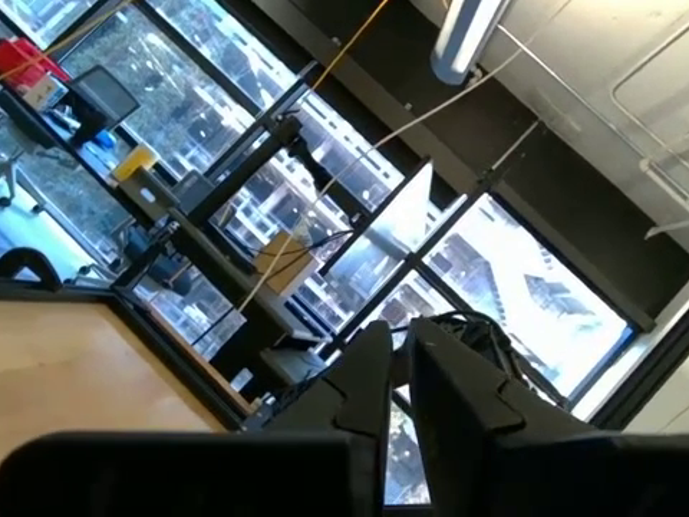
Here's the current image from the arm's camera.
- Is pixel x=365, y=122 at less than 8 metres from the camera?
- Yes
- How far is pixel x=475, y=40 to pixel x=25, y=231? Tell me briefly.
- roughly 2.97 metres
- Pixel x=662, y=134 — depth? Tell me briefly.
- 2.74 metres, roughly.
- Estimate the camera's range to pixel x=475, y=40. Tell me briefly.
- About 2.31 metres.
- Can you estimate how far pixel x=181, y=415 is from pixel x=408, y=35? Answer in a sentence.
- That's roughly 3.47 metres.
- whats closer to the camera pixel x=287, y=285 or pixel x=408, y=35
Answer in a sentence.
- Pretty sure it's pixel x=287, y=285.
